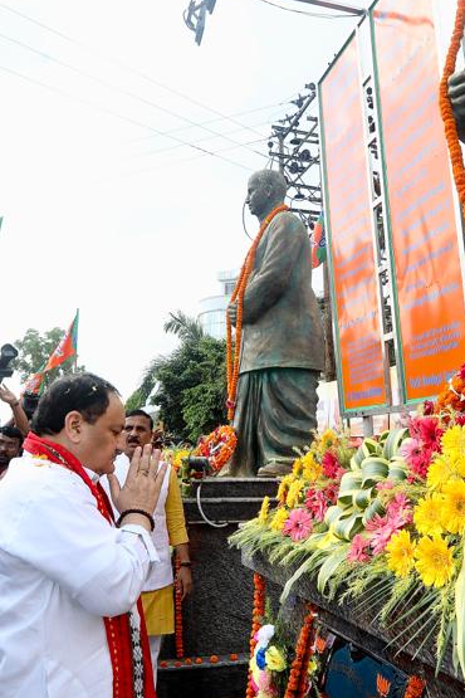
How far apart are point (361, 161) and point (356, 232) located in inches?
18.8

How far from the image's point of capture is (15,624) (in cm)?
194

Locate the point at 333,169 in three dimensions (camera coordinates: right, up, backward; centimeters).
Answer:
(75, 133, -538)

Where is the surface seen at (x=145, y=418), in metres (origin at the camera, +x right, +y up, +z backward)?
(-0.58, -0.47, -4.97)

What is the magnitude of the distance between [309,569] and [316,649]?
1.06 ft

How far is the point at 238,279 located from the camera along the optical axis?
20.5ft

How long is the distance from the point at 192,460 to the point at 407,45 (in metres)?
3.38

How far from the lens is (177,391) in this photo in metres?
23.7

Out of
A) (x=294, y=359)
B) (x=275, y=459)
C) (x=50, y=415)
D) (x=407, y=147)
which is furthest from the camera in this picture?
(x=294, y=359)

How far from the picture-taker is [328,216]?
17.9 feet

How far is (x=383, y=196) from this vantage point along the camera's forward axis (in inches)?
170

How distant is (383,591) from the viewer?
1714 millimetres

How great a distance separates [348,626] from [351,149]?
3.82 m

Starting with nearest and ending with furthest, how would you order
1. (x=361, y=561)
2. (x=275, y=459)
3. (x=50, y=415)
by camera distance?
(x=361, y=561) < (x=50, y=415) < (x=275, y=459)

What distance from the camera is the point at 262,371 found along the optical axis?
6.08m

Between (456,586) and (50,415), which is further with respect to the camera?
(50,415)

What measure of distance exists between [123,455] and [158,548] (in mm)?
557

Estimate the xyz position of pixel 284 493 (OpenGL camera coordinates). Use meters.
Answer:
(0.21, -0.58, -2.91)

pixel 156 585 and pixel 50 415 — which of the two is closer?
pixel 50 415

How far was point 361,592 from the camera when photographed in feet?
5.81

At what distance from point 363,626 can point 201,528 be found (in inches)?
129

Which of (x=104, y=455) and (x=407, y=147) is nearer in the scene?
(x=104, y=455)

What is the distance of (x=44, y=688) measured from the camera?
190cm
